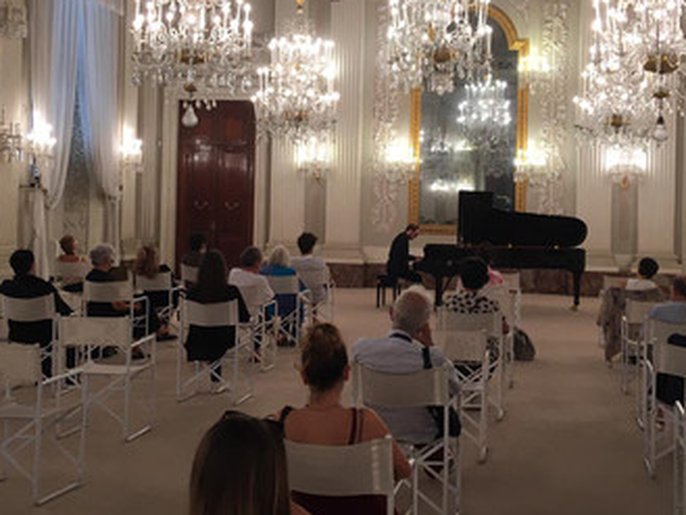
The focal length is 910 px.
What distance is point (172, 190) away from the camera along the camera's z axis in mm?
15392

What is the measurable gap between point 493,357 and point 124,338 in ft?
10.0

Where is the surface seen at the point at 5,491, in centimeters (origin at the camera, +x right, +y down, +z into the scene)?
(-169, 116, 472)

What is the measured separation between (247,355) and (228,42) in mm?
3606

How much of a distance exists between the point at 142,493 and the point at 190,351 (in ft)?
6.53

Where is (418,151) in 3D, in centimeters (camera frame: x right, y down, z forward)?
(120, -171, 1448)

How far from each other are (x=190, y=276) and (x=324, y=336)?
6315mm

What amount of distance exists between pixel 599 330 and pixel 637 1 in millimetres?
4046

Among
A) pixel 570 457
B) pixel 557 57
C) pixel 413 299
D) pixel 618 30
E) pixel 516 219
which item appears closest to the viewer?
pixel 413 299

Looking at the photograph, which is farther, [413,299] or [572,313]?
[572,313]

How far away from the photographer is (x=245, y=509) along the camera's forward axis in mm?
1790

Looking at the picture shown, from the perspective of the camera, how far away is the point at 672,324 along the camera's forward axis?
5.87 metres

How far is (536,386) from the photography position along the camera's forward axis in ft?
24.5

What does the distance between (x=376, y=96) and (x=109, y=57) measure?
4179mm

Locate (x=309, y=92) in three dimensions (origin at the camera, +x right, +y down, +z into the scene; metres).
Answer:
(-0.43, -2.11, 11.57)

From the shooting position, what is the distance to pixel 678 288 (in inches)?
258

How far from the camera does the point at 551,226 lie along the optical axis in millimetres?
11592

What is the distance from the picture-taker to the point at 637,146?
13.6 metres

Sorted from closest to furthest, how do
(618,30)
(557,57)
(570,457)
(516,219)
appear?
(570,457) → (618,30) → (516,219) → (557,57)

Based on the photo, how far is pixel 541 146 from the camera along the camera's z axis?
14.2 metres

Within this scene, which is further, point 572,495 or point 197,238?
point 197,238

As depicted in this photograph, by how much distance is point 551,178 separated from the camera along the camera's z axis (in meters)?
14.2

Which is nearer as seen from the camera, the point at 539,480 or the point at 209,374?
the point at 539,480
